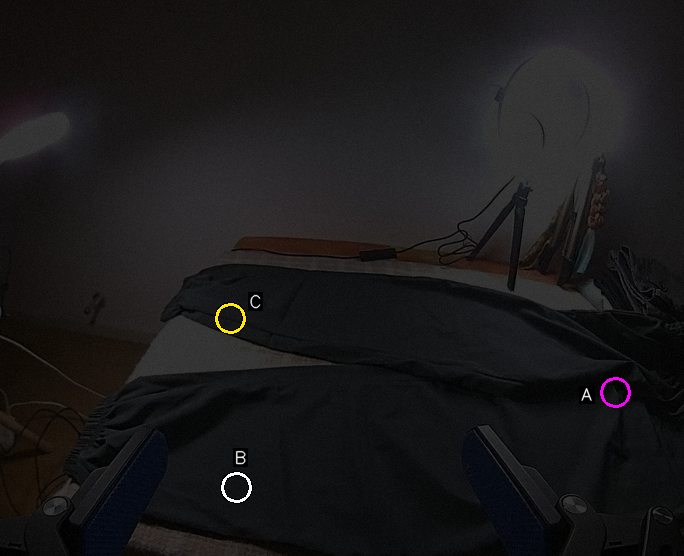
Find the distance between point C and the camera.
44.1 cm
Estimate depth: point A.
35.7 cm
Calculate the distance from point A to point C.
51.0 cm
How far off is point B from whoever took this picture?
23.5 cm
